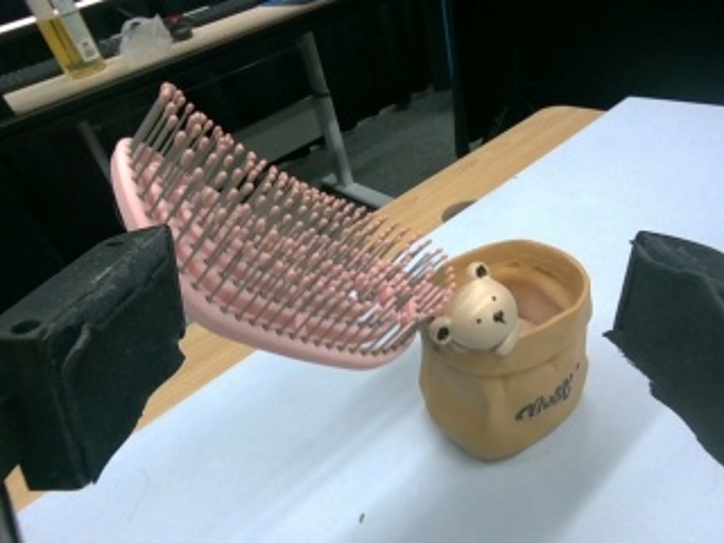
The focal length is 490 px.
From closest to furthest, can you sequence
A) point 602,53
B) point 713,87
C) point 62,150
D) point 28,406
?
point 28,406 < point 713,87 < point 602,53 < point 62,150

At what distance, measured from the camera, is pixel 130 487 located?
0.276m

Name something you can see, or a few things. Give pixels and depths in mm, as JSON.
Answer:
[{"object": "brush", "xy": [270, 272], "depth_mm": 140}]

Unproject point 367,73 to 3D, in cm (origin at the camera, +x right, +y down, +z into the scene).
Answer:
(2.7, -91.6, 226.9)

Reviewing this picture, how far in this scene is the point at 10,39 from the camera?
114.0 cm

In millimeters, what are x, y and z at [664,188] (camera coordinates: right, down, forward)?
(239, -65, 385)

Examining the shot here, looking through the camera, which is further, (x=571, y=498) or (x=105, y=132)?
(x=105, y=132)

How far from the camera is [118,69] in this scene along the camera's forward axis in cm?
96.7

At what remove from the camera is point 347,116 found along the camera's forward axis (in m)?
2.316

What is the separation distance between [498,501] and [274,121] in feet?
5.327

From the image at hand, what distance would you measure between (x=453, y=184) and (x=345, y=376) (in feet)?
0.892

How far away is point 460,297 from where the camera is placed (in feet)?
0.620

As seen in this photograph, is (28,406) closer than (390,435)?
Yes

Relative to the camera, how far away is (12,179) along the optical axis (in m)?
1.291

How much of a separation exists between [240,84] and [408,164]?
69.4cm

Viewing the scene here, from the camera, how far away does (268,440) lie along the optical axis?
28.2cm

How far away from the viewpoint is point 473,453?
235mm

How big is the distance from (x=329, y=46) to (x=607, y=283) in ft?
6.779
